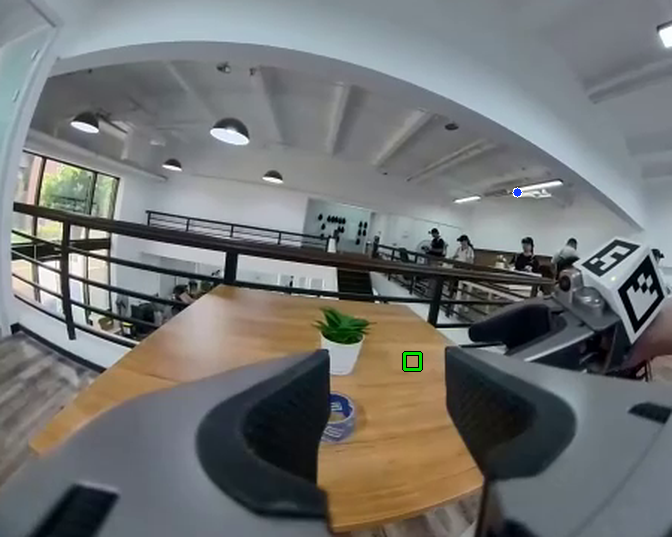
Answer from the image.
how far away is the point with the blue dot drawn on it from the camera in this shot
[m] 3.83 metres
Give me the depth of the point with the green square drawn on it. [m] 0.65 metres
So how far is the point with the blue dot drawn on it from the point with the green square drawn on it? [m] 5.34 metres
